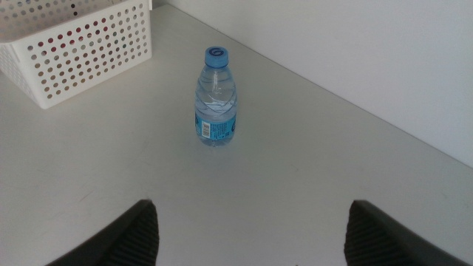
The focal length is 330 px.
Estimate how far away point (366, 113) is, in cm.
63.5
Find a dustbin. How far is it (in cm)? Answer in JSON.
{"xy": [81, 52], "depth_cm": 55.9}
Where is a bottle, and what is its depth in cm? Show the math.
Location: (216, 100)
Opposite edges: (195, 96), (236, 96)
Apparent span = 236 - 195 = 41 px
Actual span ~ 6.2 cm
Distance from the camera = focal length * actual span / apparent span = 330 * 6.2 / 41 = 49.9 cm
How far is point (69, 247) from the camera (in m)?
0.420
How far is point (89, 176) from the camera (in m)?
0.495
